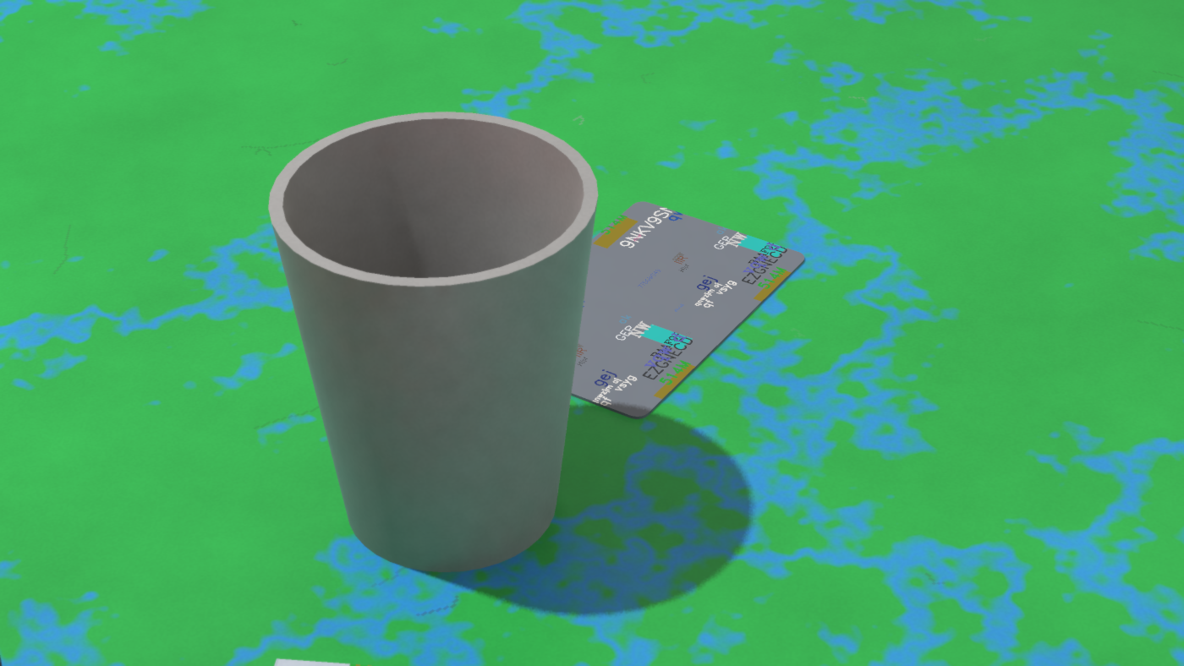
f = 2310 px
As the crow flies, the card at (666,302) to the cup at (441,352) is 5.5in.
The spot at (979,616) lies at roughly 20.0in from the camera.
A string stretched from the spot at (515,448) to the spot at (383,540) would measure 1.6in.
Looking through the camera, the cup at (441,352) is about 18.7in away.
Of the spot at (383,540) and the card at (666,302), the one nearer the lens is the spot at (383,540).
